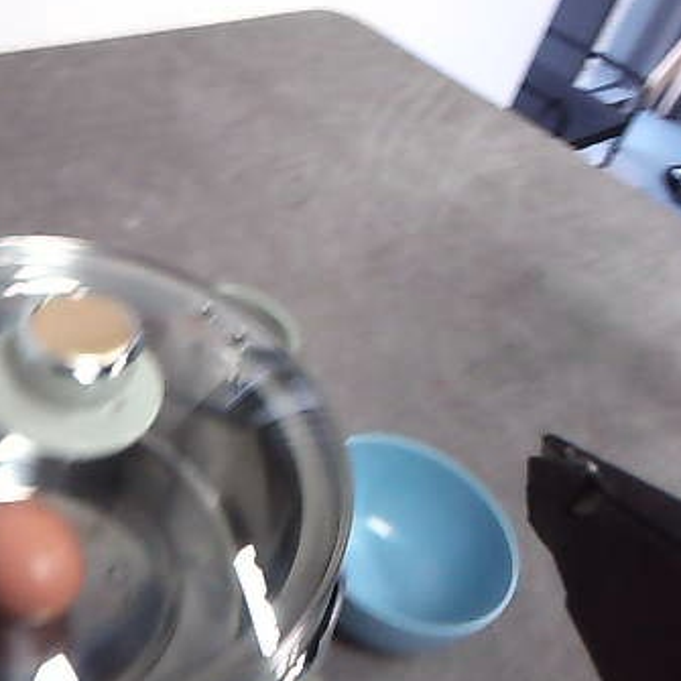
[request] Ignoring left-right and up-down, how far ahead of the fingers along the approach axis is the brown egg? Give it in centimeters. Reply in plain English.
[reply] The forward distance from the fingertips along the tool axis to the brown egg is 19.7 cm.
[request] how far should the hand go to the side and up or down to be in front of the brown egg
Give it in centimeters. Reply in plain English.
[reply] Pointing the fingers straight at the brown egg calls for a shift of 7.4 cm to the left and 17.4 cm down.
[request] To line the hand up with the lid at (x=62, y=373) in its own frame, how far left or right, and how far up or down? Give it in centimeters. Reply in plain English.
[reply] To center the lid at (x=62, y=373) on the tool axis, the gripper moves 5.7 cm to the left and 7.1 cm down.
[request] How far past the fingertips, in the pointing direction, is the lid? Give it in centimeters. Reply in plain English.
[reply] The lid lies ahead of the gripper tips, along the gripper axis, by 17.7 cm.
